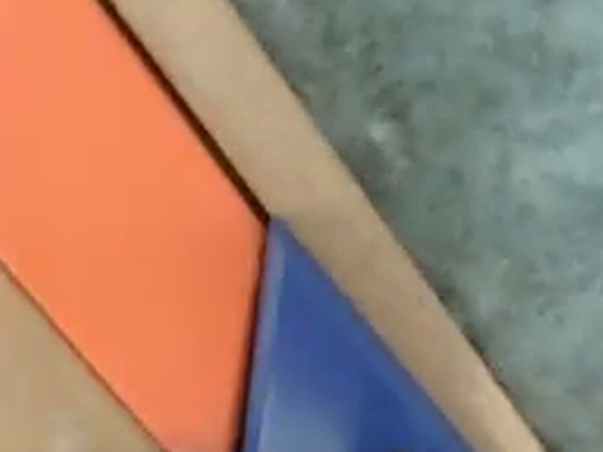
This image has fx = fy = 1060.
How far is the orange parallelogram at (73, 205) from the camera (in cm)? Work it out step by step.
Actual size: about 2.5 cm
Opposite edges: (0, 261), (186, 121)
Size in pixels = sqrt((186 - 0)^2 + (261 - 121)^2) = 233 px
Depth = focal length * actual size / size in pixels = 1060 * 2.5 / 233 = 11.4 cm
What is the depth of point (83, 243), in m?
0.116
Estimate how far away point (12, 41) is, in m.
0.108
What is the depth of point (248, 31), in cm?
11.0
